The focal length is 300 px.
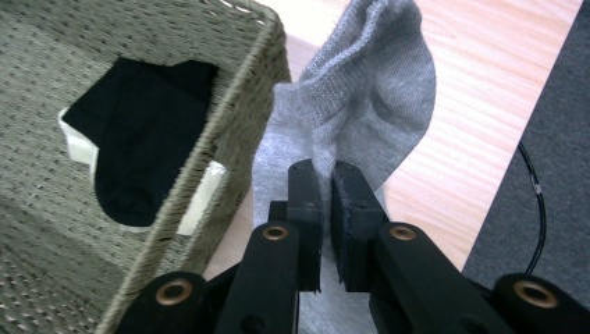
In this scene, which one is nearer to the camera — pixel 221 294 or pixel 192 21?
pixel 221 294

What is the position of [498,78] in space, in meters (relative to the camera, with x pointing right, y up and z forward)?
(0.183, 0.079, 0.269)

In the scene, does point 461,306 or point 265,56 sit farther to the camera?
point 265,56

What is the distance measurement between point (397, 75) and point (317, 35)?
19.9 cm

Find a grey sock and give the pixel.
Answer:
(362, 105)

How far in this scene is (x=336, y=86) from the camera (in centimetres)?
9.2

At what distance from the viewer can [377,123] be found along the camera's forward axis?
137mm

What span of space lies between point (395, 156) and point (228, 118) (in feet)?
0.306

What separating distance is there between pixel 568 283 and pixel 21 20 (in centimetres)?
124.4

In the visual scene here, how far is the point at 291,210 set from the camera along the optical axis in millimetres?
79

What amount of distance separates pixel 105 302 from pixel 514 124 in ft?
1.297

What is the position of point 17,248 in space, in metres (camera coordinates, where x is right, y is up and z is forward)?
(-0.265, -0.078, 0.287)

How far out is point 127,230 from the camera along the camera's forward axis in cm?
27.4

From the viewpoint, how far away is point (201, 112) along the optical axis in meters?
0.277

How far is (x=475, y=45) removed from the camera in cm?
27.6

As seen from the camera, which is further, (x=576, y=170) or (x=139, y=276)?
(x=576, y=170)

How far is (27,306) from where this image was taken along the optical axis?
0.768 ft

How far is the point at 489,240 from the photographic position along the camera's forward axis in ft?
2.810
